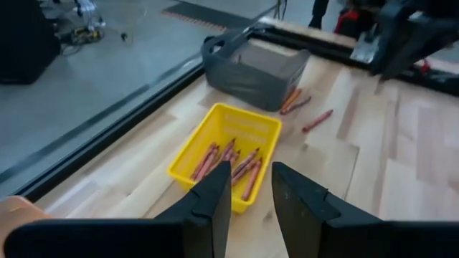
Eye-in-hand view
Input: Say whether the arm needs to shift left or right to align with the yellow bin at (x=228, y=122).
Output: It's left for the yellow bin at (x=228, y=122).
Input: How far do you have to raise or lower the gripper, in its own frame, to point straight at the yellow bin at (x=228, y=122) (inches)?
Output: Move the gripper 2.5 in down.
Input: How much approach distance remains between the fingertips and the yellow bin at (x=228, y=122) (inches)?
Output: Still 10.8 in.
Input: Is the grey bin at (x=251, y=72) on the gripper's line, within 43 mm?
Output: yes
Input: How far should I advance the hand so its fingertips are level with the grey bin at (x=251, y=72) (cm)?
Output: About 33.2 cm, forward only.
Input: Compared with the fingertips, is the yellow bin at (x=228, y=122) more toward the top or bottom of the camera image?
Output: The yellow bin at (x=228, y=122) is nearer the top of the camera image than the fingertips.
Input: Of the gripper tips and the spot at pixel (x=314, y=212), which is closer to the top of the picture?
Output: The gripper tips are nearer the top of the picture than the spot at pixel (x=314, y=212).
